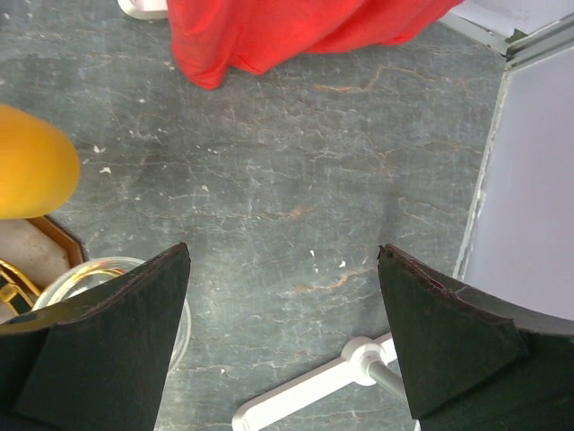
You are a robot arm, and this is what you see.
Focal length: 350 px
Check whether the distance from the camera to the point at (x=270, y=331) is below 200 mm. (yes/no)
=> no
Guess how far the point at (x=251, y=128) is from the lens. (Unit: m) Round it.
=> 0.44 m
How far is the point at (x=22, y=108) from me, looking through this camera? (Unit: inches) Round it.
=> 15 in
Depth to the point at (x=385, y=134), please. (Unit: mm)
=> 492 mm
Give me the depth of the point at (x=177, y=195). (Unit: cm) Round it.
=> 42 cm
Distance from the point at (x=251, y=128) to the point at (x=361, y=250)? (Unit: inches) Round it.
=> 9 in
